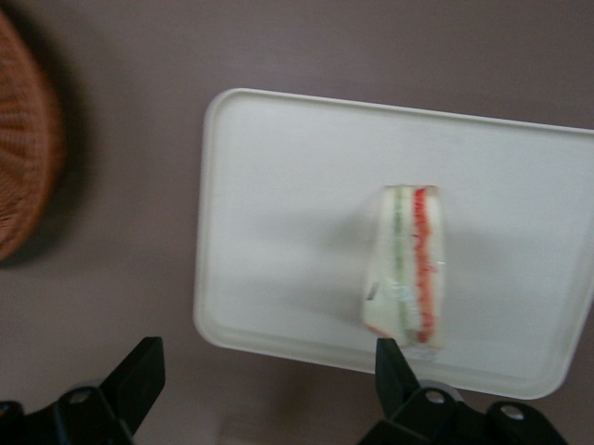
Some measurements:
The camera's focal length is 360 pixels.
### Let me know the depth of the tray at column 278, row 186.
35.1 centimetres.

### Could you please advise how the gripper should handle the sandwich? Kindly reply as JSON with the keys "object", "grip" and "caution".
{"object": "sandwich", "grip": "close gently on its two long sides", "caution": "it is soft, so avoid squeezing hard or the filling may come out"}

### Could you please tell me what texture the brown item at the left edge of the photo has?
A woven, wicker-like texture

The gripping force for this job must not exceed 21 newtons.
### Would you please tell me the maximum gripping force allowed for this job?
The maximum gripping force allowed is 21 newtons.

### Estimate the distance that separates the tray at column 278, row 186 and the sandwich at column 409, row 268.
14.5 centimetres.

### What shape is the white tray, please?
Rectangular with rounded corners

